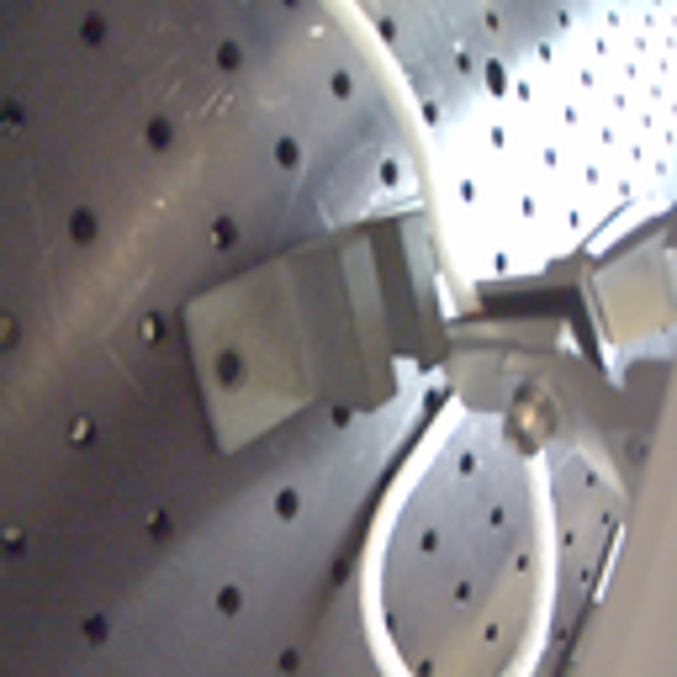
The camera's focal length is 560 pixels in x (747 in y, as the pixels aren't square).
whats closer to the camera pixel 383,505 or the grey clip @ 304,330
The grey clip @ 304,330.
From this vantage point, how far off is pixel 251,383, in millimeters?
131 millimeters.
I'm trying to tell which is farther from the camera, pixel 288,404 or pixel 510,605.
Pixel 510,605.
